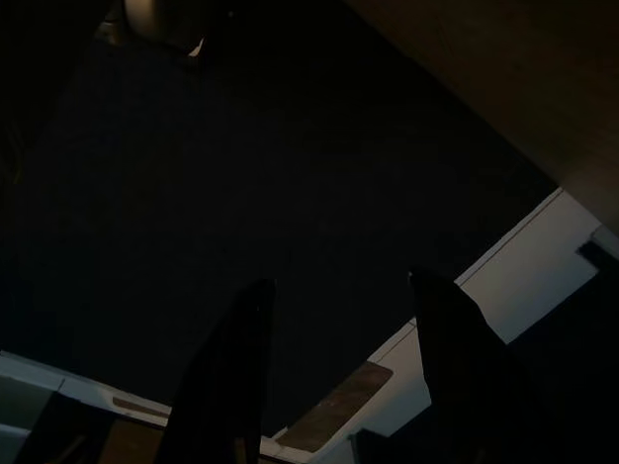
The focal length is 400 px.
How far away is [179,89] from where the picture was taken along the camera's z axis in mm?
527

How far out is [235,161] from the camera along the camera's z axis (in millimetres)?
577

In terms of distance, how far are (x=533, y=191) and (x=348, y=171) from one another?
0.290m

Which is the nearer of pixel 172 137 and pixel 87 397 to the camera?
pixel 172 137

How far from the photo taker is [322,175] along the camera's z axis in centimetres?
58.9

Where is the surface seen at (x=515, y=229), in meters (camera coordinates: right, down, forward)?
(0.328, -0.005, 0.629)

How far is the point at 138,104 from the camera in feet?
1.752

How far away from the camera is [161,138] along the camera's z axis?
55.8 cm

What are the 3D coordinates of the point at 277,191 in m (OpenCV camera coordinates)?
(-0.048, -0.061, 0.599)

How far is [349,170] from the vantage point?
584 mm

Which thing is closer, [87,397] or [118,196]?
[118,196]

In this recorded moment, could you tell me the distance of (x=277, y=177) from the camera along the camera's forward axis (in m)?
0.589

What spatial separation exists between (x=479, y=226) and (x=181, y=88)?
1.607 ft

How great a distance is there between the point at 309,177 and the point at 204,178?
0.513 ft

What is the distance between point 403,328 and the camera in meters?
0.828

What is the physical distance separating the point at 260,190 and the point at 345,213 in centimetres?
13.5

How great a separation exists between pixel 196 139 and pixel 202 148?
16 millimetres

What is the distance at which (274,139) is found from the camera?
0.562m

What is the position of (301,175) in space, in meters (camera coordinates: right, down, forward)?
(-0.012, -0.083, 0.586)

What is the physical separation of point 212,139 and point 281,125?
0.330 feet
